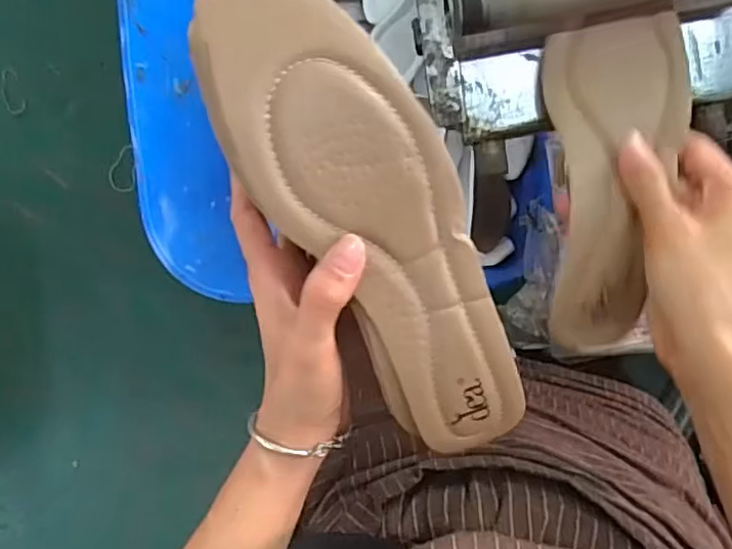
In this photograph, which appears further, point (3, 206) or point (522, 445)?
point (3, 206)

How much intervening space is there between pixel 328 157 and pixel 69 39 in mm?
1253

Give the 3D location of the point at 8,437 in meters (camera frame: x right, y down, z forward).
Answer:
(-0.772, 0.352, 1.398)

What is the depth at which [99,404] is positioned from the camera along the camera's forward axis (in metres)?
1.364

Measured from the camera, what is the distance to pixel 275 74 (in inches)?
10.05

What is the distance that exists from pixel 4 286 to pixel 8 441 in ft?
1.121

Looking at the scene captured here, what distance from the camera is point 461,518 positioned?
359mm

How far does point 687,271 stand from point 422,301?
0.431 ft

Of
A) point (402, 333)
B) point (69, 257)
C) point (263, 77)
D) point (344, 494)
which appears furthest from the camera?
point (69, 257)

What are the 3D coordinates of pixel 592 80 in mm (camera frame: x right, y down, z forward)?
(127, -109, 360)

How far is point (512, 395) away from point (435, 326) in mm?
58

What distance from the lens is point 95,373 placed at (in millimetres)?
1347

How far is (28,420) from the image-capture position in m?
1.373

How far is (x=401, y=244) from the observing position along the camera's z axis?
27.6cm

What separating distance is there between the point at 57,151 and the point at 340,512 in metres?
1.186

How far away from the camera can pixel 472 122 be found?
0.383 m

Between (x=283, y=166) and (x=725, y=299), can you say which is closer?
(x=283, y=166)

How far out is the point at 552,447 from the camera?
416 millimetres

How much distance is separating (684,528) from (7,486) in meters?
1.419

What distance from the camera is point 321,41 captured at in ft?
0.851

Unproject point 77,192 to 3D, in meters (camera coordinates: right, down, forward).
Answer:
(-0.593, -0.168, 1.326)

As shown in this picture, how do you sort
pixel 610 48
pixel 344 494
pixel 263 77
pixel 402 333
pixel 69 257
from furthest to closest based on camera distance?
pixel 69 257 > pixel 344 494 > pixel 610 48 > pixel 402 333 > pixel 263 77

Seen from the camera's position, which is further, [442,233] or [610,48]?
[610,48]
